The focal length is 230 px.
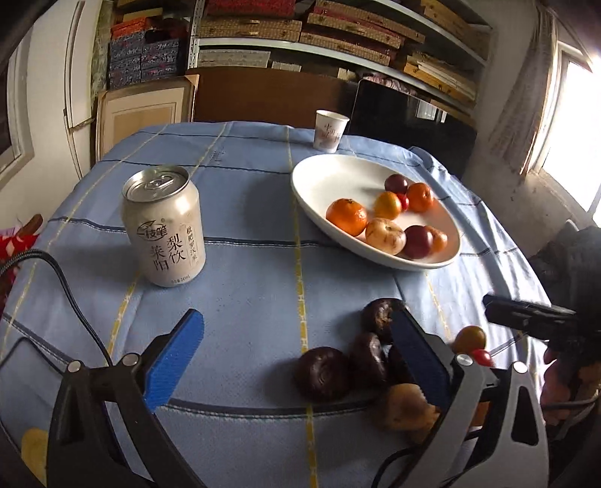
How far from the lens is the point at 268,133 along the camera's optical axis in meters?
0.502

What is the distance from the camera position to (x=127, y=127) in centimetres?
90.3

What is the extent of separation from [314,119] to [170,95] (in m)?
0.817

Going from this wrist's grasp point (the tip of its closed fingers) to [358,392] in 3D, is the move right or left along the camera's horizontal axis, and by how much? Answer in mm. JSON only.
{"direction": "right", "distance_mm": 47}

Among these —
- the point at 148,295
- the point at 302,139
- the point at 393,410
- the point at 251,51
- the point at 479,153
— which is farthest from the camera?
the point at 479,153

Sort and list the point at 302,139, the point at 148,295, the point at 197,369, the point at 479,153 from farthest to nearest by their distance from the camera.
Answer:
1. the point at 479,153
2. the point at 302,139
3. the point at 148,295
4. the point at 197,369

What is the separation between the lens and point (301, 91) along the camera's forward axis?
3.428 feet

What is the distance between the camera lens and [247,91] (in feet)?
3.306

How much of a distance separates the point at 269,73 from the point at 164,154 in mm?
966

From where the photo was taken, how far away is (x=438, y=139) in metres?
1.171

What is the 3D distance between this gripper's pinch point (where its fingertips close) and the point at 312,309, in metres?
0.068

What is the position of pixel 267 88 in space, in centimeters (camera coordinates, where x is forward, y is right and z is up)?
(101.5, -15.8, 85.0)

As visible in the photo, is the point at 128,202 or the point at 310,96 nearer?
the point at 128,202

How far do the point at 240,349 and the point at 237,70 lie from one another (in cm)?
129.9

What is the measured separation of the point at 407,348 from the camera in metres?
0.087

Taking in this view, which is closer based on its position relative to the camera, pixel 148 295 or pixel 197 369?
pixel 197 369

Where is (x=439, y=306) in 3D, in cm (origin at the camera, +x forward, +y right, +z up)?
(22.0, 16.1, -6.7)

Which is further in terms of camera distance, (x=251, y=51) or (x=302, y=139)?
(x=251, y=51)

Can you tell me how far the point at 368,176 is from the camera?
1.274ft

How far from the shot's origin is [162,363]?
0.215 ft

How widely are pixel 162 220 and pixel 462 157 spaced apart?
5.886 ft

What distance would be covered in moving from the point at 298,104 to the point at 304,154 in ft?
2.899

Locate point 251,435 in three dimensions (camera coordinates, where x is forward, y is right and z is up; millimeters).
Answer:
(113, -30, -124)

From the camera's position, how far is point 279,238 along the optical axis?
250mm

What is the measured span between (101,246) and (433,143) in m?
1.628

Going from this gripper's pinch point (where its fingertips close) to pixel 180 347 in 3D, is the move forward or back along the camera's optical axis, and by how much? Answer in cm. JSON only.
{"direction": "back", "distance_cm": 4.9}

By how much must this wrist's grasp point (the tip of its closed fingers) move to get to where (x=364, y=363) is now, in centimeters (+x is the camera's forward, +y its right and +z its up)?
(0.6, 4.5, -4.3)
